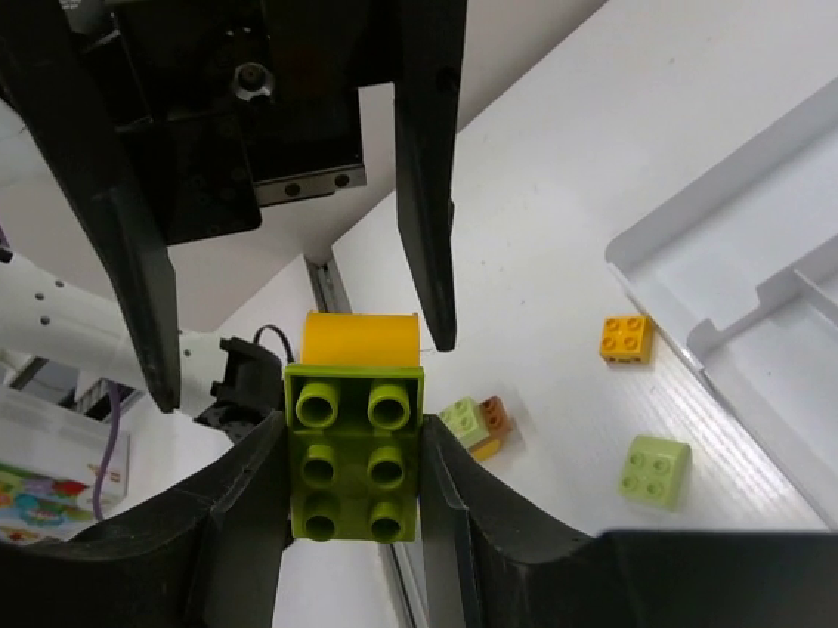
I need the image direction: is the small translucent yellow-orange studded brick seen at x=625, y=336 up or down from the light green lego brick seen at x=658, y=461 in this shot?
up
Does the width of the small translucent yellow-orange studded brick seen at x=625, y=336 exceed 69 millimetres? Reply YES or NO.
NO
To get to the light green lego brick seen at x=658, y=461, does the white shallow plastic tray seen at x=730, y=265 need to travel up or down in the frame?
down
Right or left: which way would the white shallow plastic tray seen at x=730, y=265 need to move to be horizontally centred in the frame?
left
